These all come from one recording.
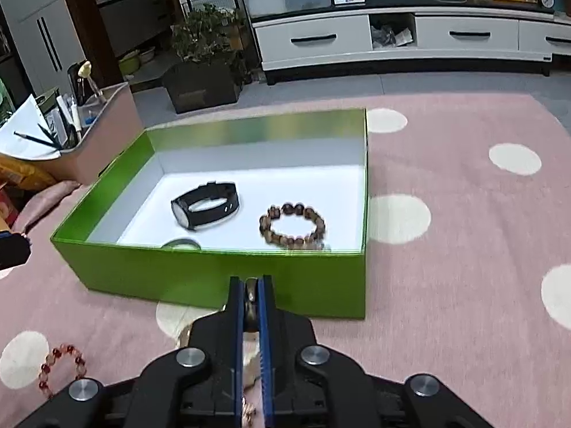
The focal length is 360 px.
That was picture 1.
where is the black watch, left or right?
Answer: left
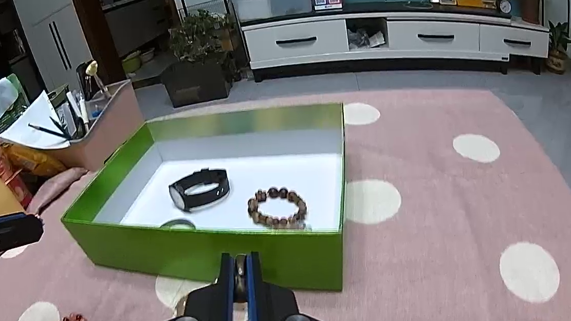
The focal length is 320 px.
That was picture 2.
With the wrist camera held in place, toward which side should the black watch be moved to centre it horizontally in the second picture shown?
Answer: right
